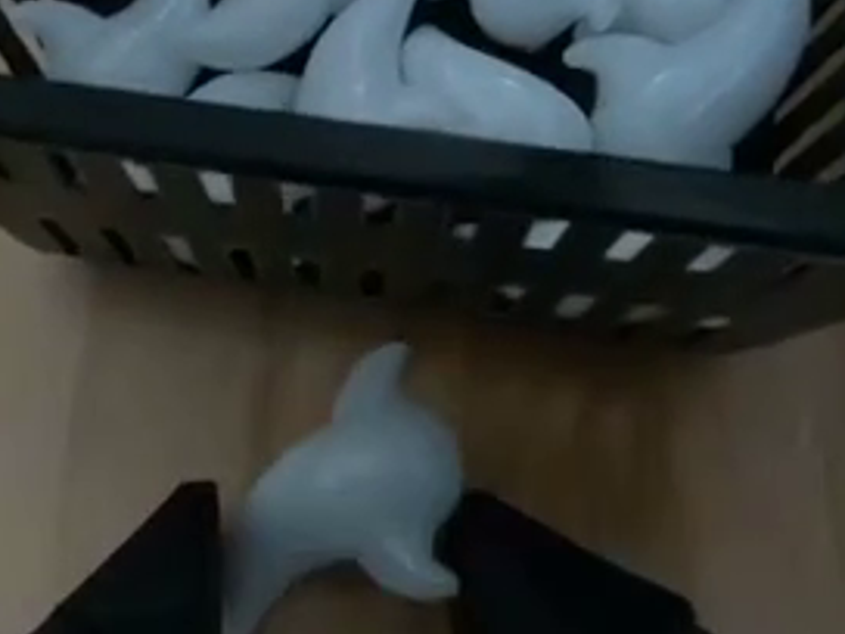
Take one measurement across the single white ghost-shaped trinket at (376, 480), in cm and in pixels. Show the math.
Physical size ≈ 2.2 cm
Endpoints: (237, 512), (461, 461)
Apparent size = √((461 - 237)² + (512 - 461)²) = 230 px
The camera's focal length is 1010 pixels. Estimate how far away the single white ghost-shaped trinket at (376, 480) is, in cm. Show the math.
Distance from the camera = focal length × physical size / apparent size = 1010 × 2.2 / 230 = 9.7 cm
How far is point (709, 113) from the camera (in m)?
0.104
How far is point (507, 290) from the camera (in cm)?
9.4
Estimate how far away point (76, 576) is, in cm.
10.2
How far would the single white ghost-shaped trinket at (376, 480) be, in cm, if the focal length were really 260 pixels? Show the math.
Distance from the camera = focal length × physical size / apparent size = 260 × 2.2 / 230 = 2.5 cm
